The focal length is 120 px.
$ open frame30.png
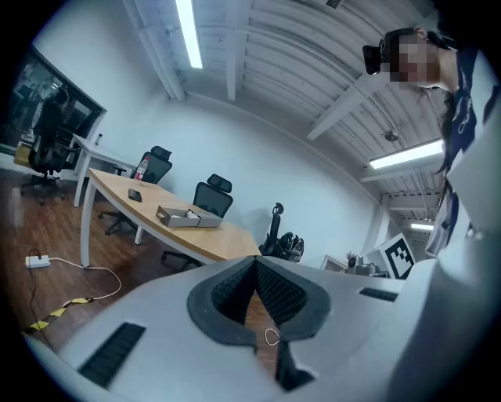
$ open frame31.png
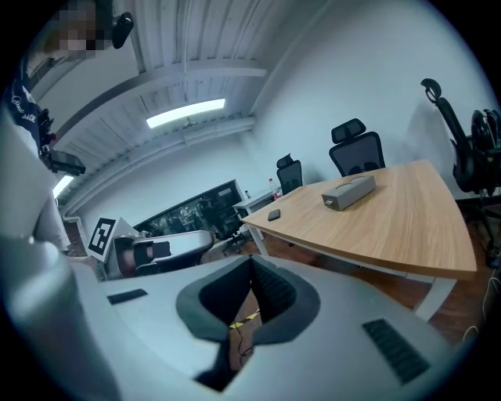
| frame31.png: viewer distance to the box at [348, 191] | 0.40 m. |
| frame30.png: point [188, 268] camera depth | 1.17 m. |
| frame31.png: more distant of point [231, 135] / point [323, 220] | Point [231, 135]. |
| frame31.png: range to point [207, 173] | 2.84 m. |
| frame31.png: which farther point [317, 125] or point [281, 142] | Point [281, 142]. |
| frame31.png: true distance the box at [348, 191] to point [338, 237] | 0.22 m. |
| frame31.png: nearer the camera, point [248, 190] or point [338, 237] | Point [338, 237]. |
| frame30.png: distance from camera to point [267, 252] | 1.54 m. |
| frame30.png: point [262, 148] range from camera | 2.10 m. |
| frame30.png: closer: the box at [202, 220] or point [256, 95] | The box at [202, 220]. |
